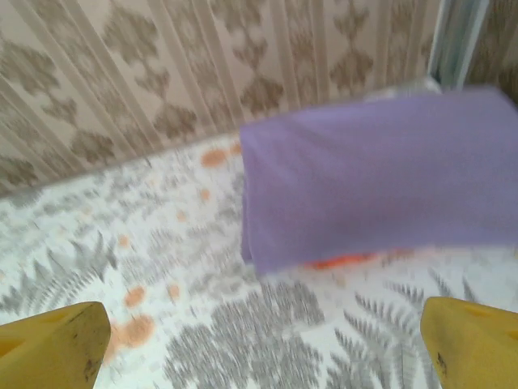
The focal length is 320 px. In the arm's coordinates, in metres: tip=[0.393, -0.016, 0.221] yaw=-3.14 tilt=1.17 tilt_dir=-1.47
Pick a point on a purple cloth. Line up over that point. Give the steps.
Purple cloth: pixel (413, 172)
Where the gripper would land: below the picture
Error right in the picture ≈ 0.120 m
Error up in the picture ≈ 0.190 m
Picture right, in the arm's axes = (cos(yaw), sin(yaw)) = (cos(-3.14), sin(-3.14)) = (-1.000, -0.002)
Picture up, in the arm's axes = (-sin(yaw), cos(yaw)) = (0.002, -1.000)
Move = error right × picture right + error up × picture up = 0.120 × (-1.000, -0.002) + 0.190 × (0.002, -1.000) = (-0.120, -0.190) m
Goal = tip + move = (0.393, -0.016) + (-0.120, -0.190) = (0.273, -0.206) m
Length of the move = √((-0.120)² + (-0.190)²) = 0.225 m
Lined up before moving (within 0.02 m)? 0.225 ≥ 0.02, so no
